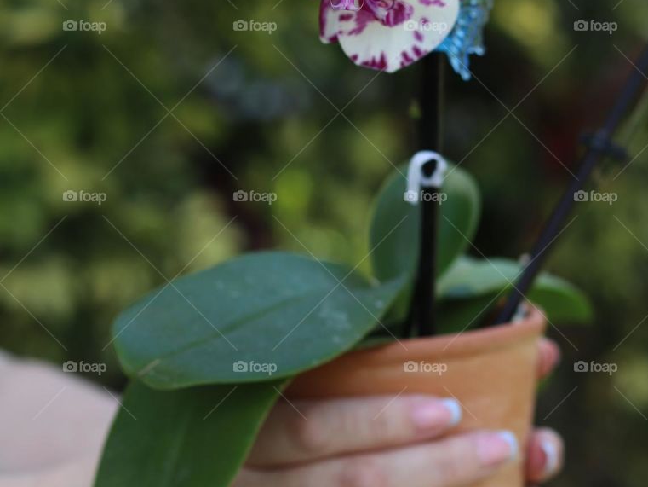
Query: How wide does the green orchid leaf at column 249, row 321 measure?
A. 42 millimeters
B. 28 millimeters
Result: A.
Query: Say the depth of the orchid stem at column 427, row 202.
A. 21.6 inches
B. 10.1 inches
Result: A.
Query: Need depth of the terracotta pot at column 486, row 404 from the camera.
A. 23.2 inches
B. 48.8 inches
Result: A.
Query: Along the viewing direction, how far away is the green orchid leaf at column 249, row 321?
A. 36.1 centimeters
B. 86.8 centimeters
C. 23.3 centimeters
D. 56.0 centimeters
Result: D.
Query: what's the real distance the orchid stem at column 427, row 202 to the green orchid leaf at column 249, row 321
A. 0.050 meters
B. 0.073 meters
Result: B.
